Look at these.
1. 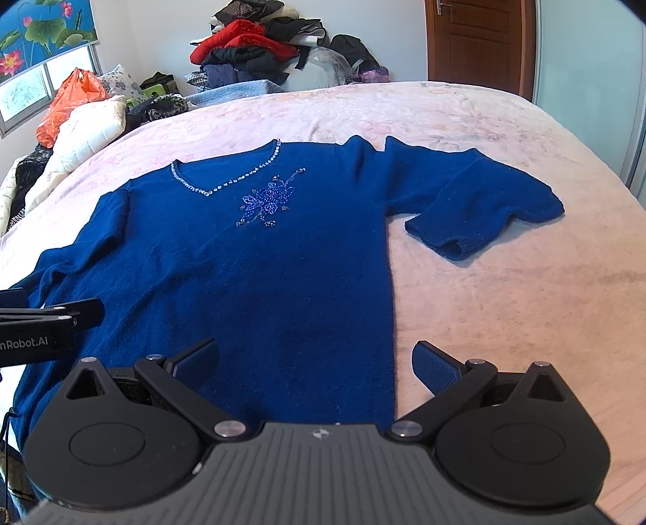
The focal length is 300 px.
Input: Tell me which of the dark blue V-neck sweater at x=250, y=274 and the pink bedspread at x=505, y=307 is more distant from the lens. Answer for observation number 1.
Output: The dark blue V-neck sweater is further.
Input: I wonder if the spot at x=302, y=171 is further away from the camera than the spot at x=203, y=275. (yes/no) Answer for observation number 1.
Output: Yes.
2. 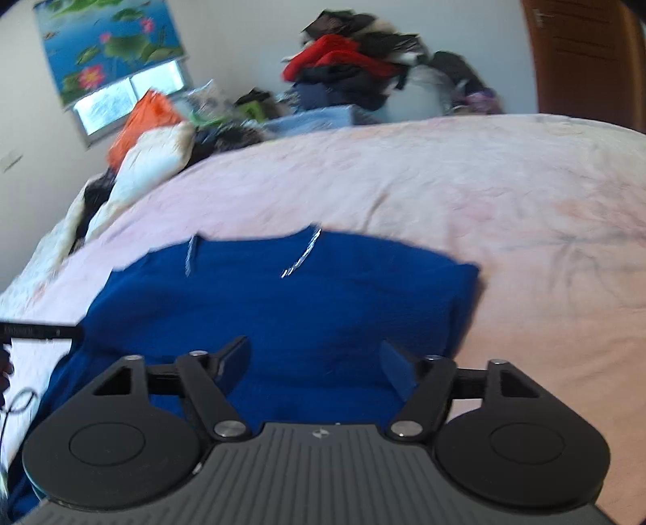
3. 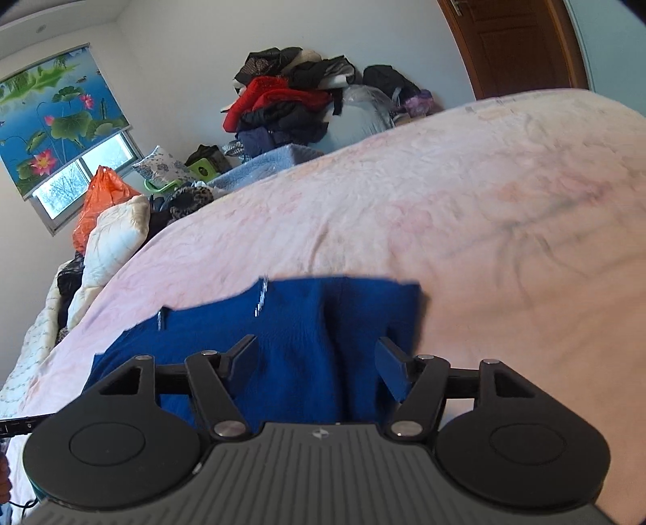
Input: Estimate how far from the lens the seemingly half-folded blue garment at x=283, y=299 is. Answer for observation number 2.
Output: Close to 9.6 inches.
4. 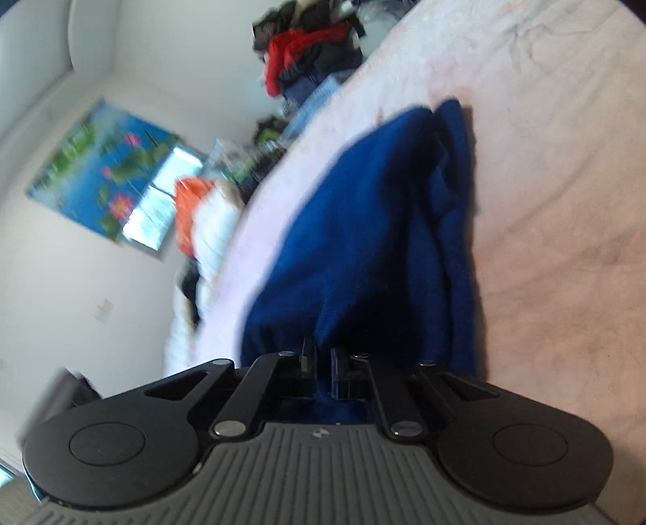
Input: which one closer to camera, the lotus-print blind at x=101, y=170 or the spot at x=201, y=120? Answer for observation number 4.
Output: The lotus-print blind at x=101, y=170 is closest.
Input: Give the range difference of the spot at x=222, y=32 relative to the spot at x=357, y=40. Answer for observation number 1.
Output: Close to -15.0 inches.
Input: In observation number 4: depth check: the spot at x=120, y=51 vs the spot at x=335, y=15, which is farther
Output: The spot at x=120, y=51, it's more distant.
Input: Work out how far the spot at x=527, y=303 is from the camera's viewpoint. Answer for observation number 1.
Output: The spot at x=527, y=303 sits about 7.4 inches away.
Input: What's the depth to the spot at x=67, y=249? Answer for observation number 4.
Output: That's 70.7 inches.
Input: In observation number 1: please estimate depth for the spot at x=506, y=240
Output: 9.3 inches, roughly.
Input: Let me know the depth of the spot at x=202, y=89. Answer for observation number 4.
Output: Maybe 97.5 inches.
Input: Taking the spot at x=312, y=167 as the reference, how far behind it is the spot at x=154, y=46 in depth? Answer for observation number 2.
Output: The spot at x=154, y=46 sits 50.0 inches further back.
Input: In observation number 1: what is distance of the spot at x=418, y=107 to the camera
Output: The spot at x=418, y=107 sits about 20.4 inches away.
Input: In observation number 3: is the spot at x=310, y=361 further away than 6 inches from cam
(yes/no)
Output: Yes.
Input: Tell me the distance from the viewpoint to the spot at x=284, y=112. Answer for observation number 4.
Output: Looks like 69.1 inches.
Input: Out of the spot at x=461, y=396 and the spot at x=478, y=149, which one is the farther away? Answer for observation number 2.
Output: The farther one is the spot at x=478, y=149.
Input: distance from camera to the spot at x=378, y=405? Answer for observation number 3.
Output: Around 5.8 inches.
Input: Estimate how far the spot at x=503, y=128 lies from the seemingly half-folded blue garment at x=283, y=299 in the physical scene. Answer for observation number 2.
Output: Just about 18.2 inches.
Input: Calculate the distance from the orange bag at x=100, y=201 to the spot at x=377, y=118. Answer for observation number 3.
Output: My estimate is 61.5 inches.
